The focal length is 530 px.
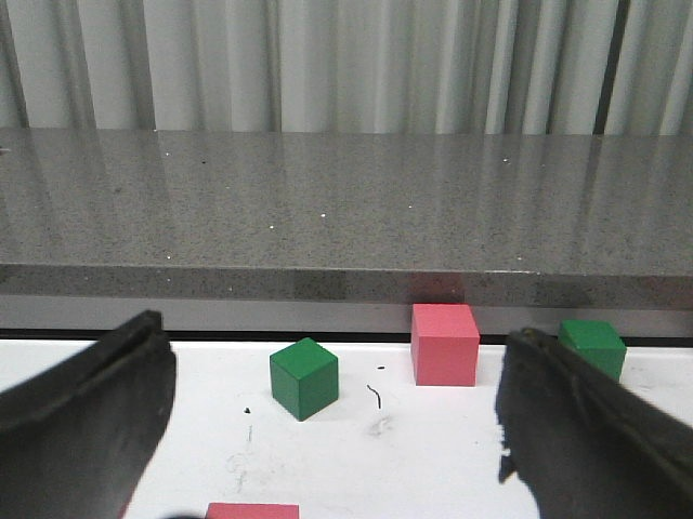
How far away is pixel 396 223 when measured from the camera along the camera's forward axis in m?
0.687

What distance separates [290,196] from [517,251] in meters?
0.337

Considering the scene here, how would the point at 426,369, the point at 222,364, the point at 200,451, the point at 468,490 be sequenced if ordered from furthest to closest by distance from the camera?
the point at 222,364 → the point at 426,369 → the point at 200,451 → the point at 468,490

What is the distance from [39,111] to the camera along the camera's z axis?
116.4cm

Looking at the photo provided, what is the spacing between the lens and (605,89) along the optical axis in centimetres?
113.1

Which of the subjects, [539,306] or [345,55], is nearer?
[539,306]

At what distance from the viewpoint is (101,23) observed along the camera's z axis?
1080 millimetres

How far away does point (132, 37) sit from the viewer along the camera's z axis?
1.123m

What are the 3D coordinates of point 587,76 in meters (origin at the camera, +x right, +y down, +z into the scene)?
(0.497, -0.330, 1.109)

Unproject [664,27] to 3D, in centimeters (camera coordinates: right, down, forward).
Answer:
(64.2, -42.2, 108.4)

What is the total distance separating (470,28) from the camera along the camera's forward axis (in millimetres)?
1089

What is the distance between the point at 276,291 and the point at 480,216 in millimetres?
298

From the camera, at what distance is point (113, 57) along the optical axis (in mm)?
1112

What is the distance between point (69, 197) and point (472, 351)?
60.4 centimetres

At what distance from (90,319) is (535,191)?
24.84 inches

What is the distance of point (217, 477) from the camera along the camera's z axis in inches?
17.37

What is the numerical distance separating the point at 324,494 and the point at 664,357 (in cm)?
40.6

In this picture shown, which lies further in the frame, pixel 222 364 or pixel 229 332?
pixel 229 332

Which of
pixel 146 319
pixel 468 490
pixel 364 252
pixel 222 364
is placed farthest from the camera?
pixel 364 252

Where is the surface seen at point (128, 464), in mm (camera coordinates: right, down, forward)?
(-37, 39, 90)

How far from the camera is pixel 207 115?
3.918 feet

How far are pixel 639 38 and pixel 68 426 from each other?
1.253 metres

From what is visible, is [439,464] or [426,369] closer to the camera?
[439,464]
